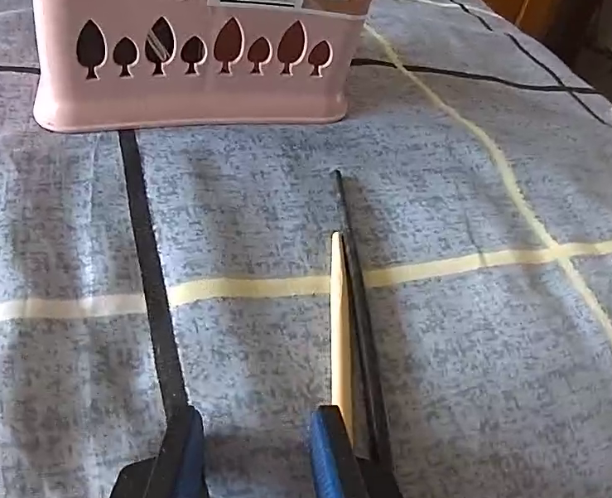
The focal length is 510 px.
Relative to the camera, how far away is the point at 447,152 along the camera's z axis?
237 millimetres

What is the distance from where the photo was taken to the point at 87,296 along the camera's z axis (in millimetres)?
142

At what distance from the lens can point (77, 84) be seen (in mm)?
186

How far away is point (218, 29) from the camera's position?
0.624 ft

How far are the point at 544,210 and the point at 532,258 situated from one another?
0.039 meters

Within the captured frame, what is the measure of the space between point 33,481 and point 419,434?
105 mm

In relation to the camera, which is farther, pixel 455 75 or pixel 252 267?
pixel 455 75

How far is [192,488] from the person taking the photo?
0.092 m

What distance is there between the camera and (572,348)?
6.81 inches

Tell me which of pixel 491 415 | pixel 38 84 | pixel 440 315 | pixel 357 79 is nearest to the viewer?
pixel 491 415

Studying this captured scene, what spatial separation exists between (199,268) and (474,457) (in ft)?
0.336

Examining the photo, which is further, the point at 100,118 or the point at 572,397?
the point at 100,118

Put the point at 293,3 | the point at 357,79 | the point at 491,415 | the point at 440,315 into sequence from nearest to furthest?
the point at 491,415
the point at 440,315
the point at 293,3
the point at 357,79

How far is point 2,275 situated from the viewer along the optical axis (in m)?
0.137

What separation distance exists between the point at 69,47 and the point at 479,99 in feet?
0.765

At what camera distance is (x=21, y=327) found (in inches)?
5.01

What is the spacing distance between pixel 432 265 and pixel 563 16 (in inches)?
126.87

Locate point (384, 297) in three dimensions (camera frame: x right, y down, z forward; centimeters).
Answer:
(2.6, 1.6, 16.9)

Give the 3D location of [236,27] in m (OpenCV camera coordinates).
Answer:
(-0.027, -0.090, 0.192)

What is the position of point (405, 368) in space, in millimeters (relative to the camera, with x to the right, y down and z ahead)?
(31, 36, 151)

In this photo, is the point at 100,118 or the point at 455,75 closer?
the point at 100,118

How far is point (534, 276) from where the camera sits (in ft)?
0.636

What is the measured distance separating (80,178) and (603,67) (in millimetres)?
3764
